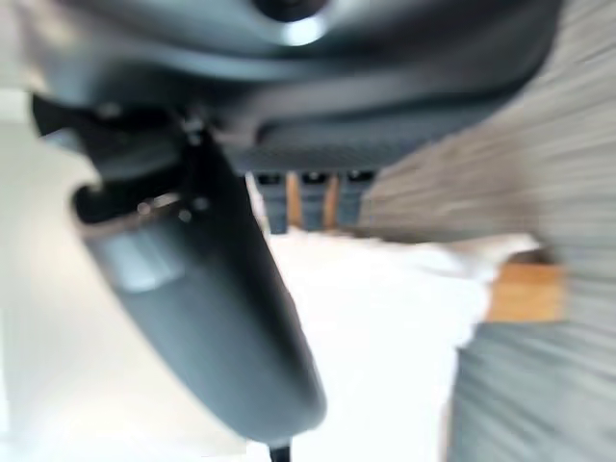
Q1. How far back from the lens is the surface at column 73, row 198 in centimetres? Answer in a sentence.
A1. From the viewpoint of this photo, the surface at column 73, row 198 is 8.4cm away.

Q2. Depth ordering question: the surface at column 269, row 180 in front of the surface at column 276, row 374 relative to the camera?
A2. no

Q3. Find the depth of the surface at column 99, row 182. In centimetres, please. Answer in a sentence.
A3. In this image, the depth of the surface at column 99, row 182 is roughly 8.6cm.

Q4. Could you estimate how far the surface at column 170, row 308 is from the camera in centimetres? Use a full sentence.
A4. The camera's distance to the surface at column 170, row 308 comes out to 8.3cm.

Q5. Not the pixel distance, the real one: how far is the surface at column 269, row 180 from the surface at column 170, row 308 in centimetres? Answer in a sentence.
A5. Taking depth into account, the surface at column 269, row 180 and the surface at column 170, row 308 are 8.9cm apart.

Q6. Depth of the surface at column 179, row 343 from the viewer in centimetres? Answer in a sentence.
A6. The picture puts the surface at column 179, row 343 at a depth of 8.9cm.

